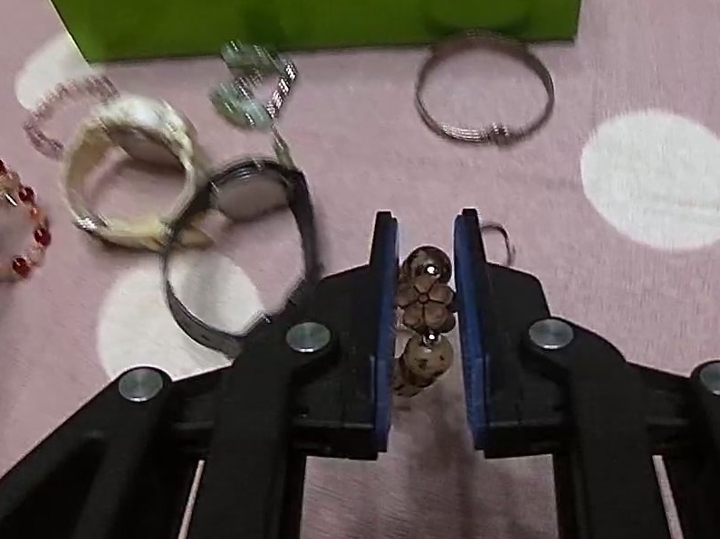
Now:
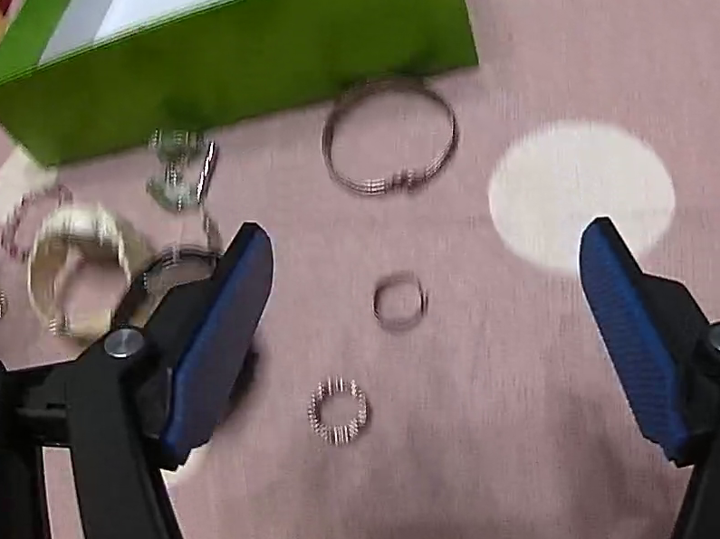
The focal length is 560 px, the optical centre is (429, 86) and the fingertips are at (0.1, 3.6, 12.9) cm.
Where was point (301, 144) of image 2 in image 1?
[388, 82]
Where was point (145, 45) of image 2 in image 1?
out of view
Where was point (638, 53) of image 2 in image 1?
out of view
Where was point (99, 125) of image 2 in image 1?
[162, 25]
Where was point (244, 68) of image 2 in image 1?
out of view
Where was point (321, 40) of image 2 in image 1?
out of view
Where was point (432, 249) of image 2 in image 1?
[521, 203]
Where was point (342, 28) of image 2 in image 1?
out of view
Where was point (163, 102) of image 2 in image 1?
[241, 14]
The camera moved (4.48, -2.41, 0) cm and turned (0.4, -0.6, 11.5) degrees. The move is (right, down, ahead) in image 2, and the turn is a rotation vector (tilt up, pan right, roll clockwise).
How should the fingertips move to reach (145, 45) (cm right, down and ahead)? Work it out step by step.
In image 1: out of view, so can't triangulate
Depth ≈ 22.8 cm
Right of the camera ≈ -12.8 cm
Down from the camera ≈ -1.8 cm
Offset = (right, down, depth) - fingertips = (-12.8, -1.8, 22.8) - (0.1, 3.6, 12.9) = (-12.9, -5.4, 9.9) cm
Between the fingers? no
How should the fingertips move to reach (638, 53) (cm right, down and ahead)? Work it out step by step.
In image 1: out of view, so can't triangulate
Depth ≈ 24.9 cm
Right of the camera ≈ 9.8 cm
Down from the camera ≈ -1.5 cm
Offset = (right, down, depth) - fingertips = (9.8, -1.5, 24.9) - (0.1, 3.6, 12.9) = (9.7, -5.1, 12.0) cm
Between the fingers? no
